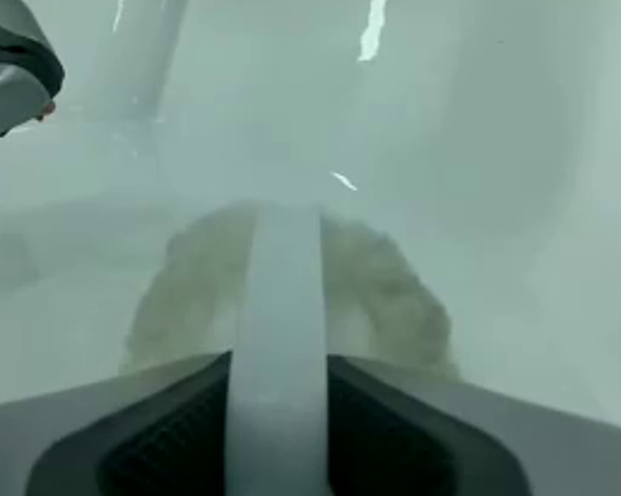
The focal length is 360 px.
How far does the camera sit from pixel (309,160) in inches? ~19.4 inches
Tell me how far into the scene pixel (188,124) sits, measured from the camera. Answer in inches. ~28.1 inches
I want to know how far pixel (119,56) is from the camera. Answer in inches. ~31.2 inches
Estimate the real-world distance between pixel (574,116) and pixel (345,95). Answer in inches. ~10.7 inches
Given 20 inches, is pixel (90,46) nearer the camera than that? no
